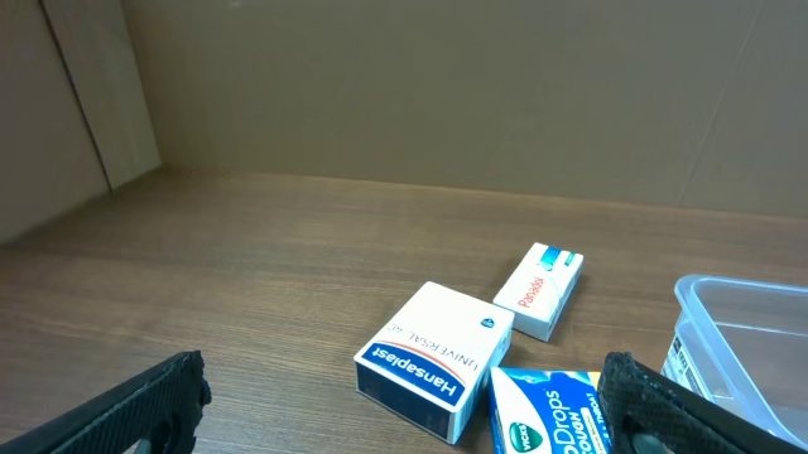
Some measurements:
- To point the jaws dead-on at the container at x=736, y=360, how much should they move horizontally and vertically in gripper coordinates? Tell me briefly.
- It's 159 mm right and 70 mm down.
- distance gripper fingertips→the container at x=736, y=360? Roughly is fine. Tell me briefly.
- About 189 mm straight-line.
